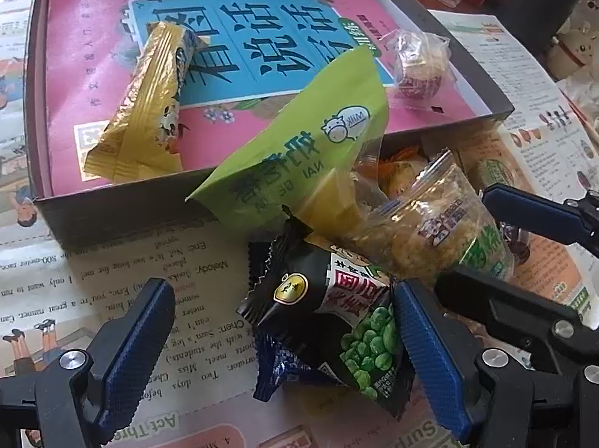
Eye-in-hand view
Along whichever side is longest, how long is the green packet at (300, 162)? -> 7.5 centimetres
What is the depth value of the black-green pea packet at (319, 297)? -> 10.8 centimetres
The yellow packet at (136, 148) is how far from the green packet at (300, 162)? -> 6.3 centimetres
